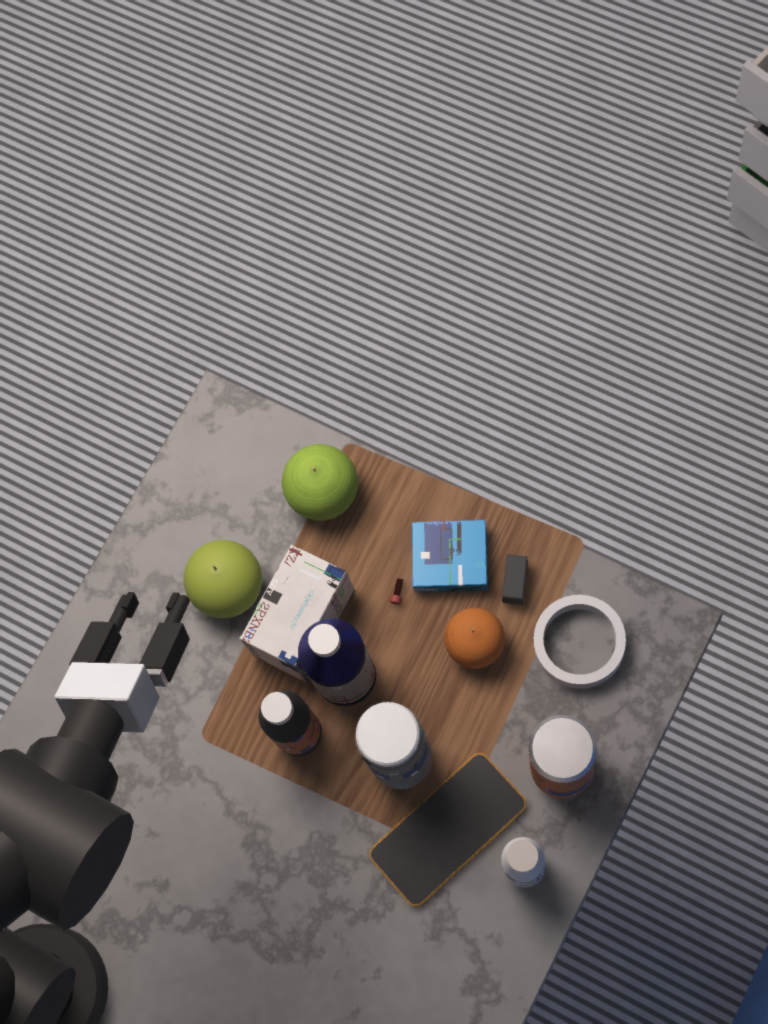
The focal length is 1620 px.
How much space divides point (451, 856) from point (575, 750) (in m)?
0.192

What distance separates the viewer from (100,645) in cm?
139.0

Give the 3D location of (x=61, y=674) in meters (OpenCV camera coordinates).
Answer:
(-0.351, 0.177, 1.767)

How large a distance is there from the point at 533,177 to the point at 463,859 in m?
1.546

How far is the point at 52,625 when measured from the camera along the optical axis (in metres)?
2.703

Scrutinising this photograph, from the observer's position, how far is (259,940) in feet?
5.446

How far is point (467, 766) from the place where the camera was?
168.4cm

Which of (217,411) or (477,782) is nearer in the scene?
(477,782)

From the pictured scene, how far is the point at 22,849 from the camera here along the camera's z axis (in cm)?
120.2

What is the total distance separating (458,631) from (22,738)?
488mm

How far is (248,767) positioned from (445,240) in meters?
1.377

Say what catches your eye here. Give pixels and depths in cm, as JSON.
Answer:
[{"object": "bottle", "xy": [290, 723], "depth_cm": 160.1}]

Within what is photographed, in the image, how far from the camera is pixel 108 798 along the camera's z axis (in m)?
1.279

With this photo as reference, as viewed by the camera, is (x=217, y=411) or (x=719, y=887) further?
(x=719, y=887)

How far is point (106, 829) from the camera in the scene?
1.215 metres

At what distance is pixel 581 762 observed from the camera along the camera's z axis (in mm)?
1560

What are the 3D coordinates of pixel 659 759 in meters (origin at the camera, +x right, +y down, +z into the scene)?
(0.431, 0.387, 2.535)

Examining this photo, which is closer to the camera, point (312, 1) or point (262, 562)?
point (262, 562)
